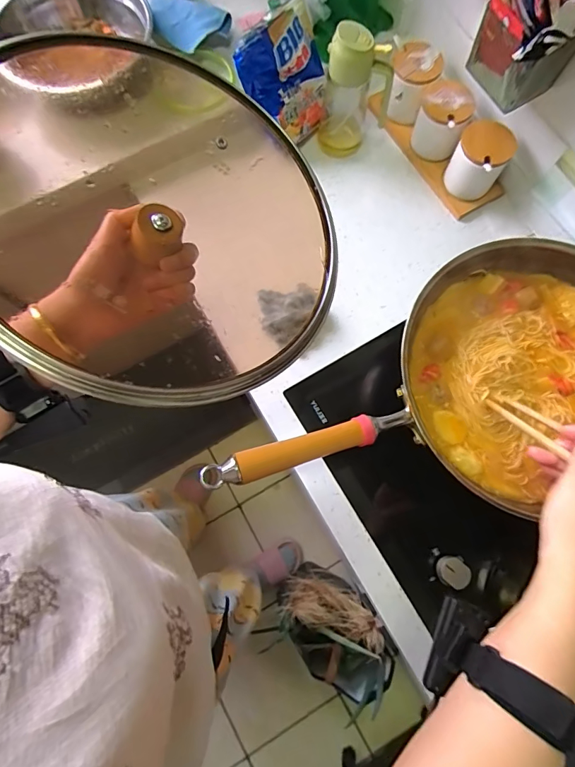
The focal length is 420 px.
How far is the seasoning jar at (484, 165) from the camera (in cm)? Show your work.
Endpoints: (502, 123), (453, 196)
True size ≈ 14.2 cm
Size in the image = √((502 - 453)² + (196 - 123)²) = 88 px
Distance from the camera = focal length · true size / size in the image = 420 · 14.2 / 88 = 67.8 cm
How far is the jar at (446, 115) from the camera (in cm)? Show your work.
Endpoints: (460, 83), (418, 157)
True size ≈ 14.1 cm
Size in the image = √((460 - 418)² + (157 - 83)²) = 85 px
Distance from the camera = focal length · true size / size in the image = 420 · 14.1 / 85 = 69.7 cm
